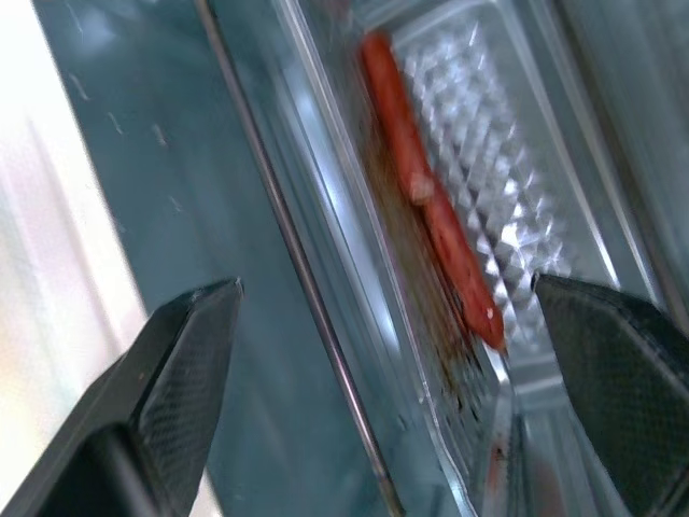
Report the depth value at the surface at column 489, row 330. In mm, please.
About 266 millimeters from the camera.
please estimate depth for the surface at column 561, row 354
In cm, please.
Depth: 9 centimeters.
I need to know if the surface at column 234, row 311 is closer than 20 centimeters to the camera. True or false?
True
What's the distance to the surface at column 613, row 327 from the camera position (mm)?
73 millimeters or so.
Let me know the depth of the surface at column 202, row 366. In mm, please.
I'd estimate 77 millimeters.
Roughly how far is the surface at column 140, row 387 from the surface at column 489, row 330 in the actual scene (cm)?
The distance is about 24 centimeters.
